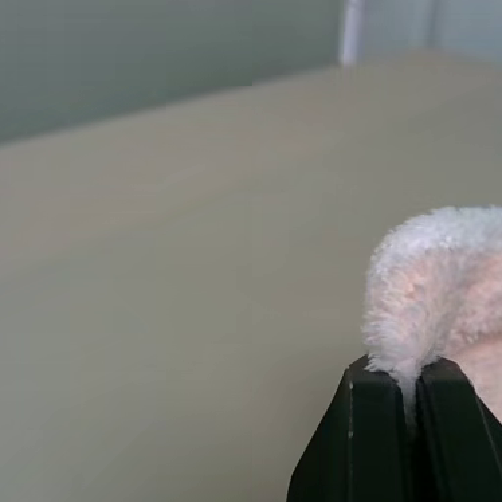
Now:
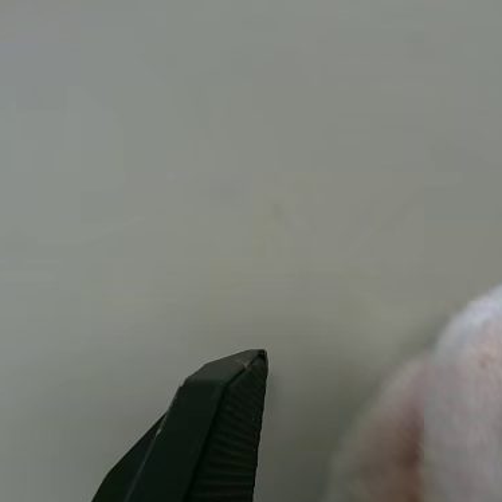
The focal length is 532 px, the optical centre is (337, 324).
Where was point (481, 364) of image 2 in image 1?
moved
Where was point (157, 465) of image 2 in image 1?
on the gripper
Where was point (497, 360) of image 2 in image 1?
moved
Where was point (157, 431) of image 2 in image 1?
on the gripper
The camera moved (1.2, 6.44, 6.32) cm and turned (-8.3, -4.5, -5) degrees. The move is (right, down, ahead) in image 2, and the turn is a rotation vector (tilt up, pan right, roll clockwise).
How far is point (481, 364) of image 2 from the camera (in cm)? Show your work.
Match in image 1: it moved, so can't triangulate
Depth ~ 8.8 cm
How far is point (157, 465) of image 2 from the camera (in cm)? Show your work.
Match in image 1: it moves with the camera, so can't triangulate
Depth ~ 6.5 cm
